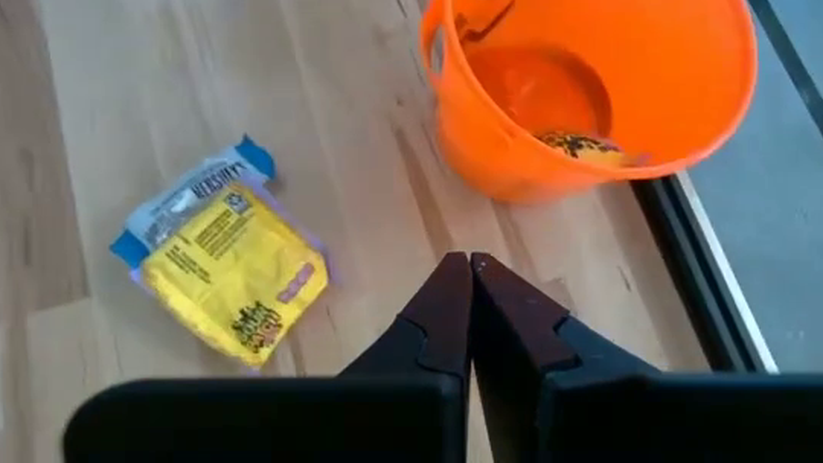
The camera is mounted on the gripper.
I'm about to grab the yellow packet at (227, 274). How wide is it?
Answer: 0.072 m
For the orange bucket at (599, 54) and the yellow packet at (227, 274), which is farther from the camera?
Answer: The orange bucket
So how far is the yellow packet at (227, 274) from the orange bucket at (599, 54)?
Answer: 0.251 m
